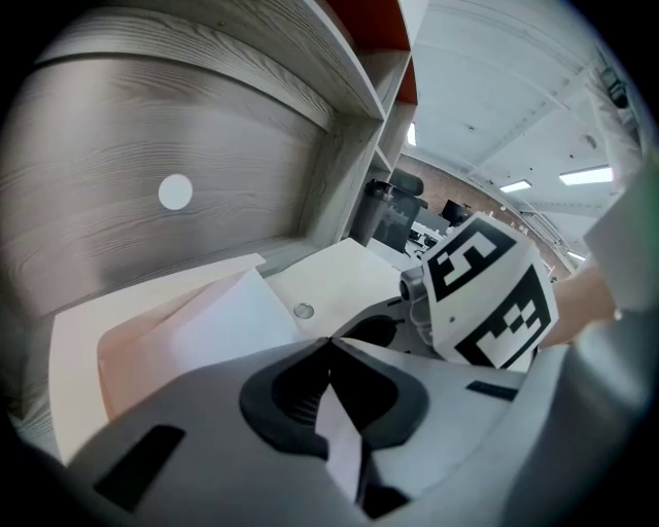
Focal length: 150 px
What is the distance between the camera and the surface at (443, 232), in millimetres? 2084 millimetres
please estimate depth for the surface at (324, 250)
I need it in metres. 0.351 metres
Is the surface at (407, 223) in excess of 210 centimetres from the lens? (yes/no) No
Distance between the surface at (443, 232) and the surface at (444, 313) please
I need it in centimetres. 270.8 centimetres
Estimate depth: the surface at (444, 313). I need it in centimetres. 6.3 centimetres
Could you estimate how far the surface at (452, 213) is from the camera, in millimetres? 3572 millimetres
